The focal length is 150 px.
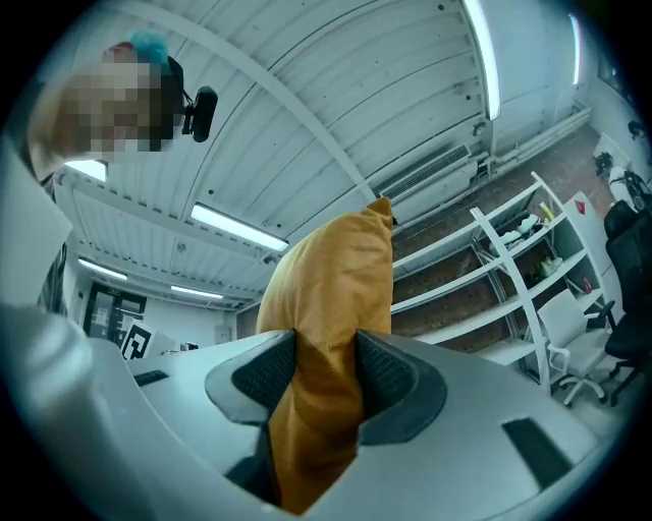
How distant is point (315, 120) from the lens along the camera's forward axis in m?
0.991

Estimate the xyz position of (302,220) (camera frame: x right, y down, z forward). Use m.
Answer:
(-0.341, -0.548, 2.177)

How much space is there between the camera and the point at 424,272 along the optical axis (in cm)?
186.8

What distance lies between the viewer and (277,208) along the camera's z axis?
6.232 ft

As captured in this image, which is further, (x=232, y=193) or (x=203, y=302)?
(x=203, y=302)

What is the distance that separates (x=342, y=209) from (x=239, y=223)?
1359mm

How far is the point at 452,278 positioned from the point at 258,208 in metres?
2.624

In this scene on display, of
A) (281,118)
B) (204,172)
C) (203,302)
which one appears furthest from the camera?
(203,302)

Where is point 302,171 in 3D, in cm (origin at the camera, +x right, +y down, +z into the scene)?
(-25.5, -93.8, 153.0)

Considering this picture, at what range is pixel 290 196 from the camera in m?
1.795

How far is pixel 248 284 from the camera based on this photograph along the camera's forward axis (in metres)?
3.756

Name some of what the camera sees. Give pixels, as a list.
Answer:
- pillow [336,296]

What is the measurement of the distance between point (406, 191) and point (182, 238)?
3.295m

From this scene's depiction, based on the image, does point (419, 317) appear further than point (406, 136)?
Yes

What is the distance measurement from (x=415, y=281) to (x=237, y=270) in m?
3.307

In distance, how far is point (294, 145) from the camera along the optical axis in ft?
4.164

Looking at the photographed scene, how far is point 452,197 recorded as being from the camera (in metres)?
1.738

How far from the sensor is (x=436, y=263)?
1.790m
